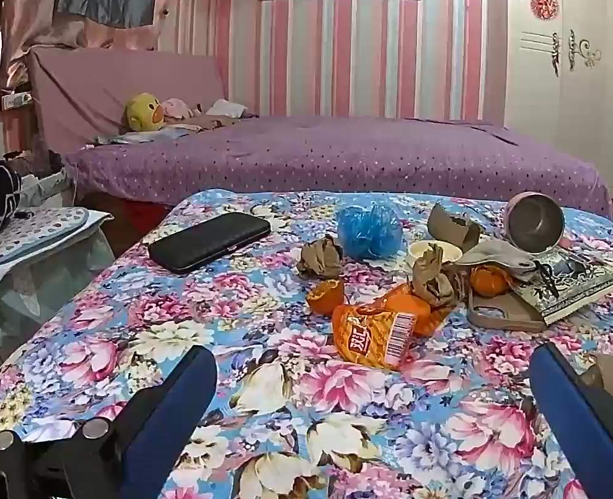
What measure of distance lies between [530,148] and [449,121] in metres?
1.415

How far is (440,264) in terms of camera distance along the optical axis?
1.032ft

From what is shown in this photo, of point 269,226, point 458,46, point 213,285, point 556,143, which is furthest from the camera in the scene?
point 458,46

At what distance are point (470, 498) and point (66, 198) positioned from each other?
61.97 inches

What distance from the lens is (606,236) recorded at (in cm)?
42.8

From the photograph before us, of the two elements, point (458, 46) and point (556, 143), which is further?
point (458, 46)

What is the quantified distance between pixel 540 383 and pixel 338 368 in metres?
0.163

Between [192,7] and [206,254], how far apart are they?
294.9 cm

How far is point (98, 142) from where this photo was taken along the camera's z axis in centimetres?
161.9

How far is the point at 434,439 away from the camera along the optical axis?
19.7 centimetres

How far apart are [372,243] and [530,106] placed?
232.3 centimetres

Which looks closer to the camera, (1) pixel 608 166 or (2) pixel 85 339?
(2) pixel 85 339

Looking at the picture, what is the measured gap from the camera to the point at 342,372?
242 mm

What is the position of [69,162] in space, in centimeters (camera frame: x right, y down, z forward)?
(-99.1, -34.2, 133.3)

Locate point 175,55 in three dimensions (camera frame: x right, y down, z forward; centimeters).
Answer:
(-97.5, -134.0, 236.3)

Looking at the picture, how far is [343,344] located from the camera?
0.273m

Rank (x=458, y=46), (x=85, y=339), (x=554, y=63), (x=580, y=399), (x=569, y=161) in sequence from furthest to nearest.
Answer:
(x=458, y=46), (x=554, y=63), (x=569, y=161), (x=85, y=339), (x=580, y=399)

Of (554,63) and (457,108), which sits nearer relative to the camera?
(554,63)

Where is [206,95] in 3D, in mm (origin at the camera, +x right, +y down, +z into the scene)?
(-810, -1166, 2740)

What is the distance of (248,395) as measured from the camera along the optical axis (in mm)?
245

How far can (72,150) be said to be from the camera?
4.834 ft

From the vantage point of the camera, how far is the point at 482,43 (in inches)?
96.99

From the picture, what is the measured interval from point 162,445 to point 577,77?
281.2 cm
